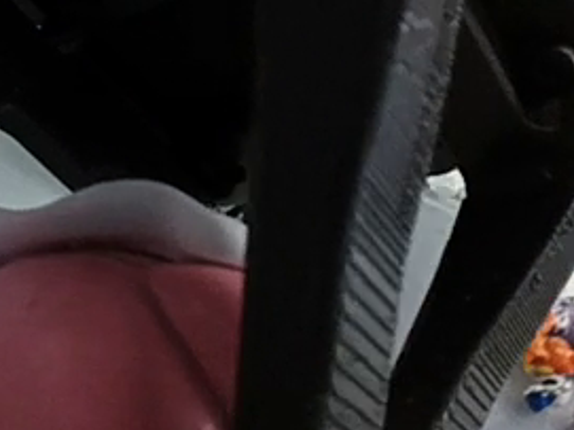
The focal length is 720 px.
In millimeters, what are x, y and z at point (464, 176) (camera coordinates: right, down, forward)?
(24, -5, 94)

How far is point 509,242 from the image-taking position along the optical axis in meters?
0.09

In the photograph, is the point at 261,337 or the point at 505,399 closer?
the point at 261,337

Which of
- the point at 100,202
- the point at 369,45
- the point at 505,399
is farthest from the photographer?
the point at 505,399

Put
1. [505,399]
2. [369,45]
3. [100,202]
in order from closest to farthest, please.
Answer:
[369,45] → [100,202] → [505,399]

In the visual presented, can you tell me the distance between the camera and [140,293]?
0.07 meters

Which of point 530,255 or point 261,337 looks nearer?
point 261,337

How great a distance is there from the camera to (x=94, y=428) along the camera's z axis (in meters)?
0.07

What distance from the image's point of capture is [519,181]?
0.09 metres

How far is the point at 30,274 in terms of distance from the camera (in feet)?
0.24

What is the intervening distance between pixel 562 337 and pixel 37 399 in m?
0.67

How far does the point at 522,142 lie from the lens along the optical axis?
90 mm

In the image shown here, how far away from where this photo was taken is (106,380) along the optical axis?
0.07 m

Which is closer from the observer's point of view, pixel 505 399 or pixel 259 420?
pixel 259 420

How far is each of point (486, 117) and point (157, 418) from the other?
5.2cm

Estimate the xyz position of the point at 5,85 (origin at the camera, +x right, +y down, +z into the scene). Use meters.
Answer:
(-0.043, -0.020, 0.103)

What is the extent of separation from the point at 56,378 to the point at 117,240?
19 mm

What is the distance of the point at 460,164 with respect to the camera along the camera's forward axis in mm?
92

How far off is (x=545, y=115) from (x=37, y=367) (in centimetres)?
6.8

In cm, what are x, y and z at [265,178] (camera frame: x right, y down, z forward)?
(-0.2, -0.3, 5.9)

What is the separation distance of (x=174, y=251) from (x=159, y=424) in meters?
0.02

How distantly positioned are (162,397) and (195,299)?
0.038ft

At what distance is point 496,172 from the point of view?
9.2cm
